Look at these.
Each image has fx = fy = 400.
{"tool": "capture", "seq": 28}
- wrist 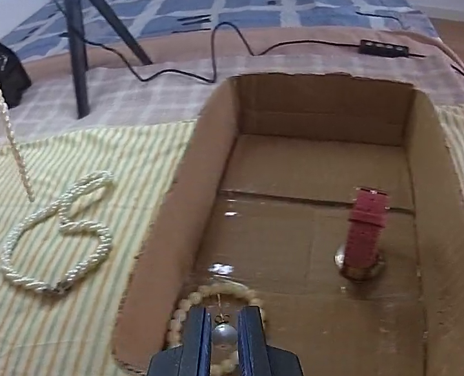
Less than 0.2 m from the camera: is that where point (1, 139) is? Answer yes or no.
No.

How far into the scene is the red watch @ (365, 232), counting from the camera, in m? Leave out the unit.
0.210

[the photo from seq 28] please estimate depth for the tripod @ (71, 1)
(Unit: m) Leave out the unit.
0.413

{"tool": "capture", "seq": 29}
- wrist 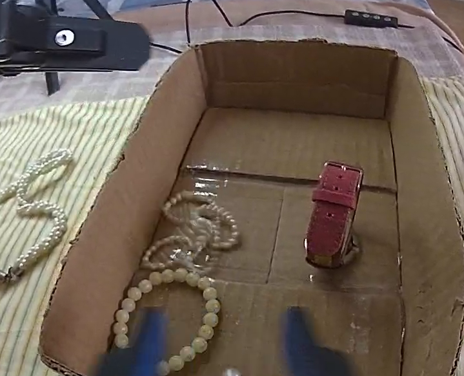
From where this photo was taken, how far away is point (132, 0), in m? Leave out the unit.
0.654

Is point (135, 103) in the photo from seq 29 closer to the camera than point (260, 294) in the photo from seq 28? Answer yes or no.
No.

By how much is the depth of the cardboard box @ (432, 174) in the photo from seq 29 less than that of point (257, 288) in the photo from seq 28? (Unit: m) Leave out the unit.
0.047

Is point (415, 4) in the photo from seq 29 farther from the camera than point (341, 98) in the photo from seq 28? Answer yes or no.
Yes.

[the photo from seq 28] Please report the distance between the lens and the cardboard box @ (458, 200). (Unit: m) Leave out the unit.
0.209

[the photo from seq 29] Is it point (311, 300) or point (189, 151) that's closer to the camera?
point (311, 300)

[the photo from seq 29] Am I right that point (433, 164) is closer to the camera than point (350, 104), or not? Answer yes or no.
Yes.

